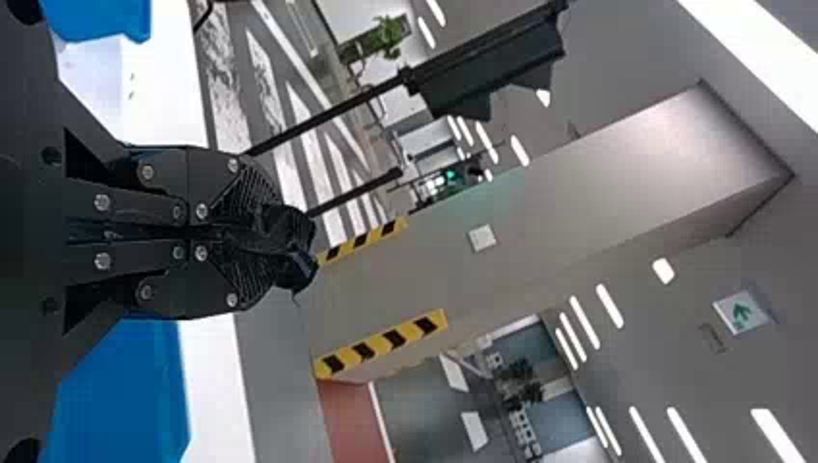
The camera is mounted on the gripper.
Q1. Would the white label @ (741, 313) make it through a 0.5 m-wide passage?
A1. Yes

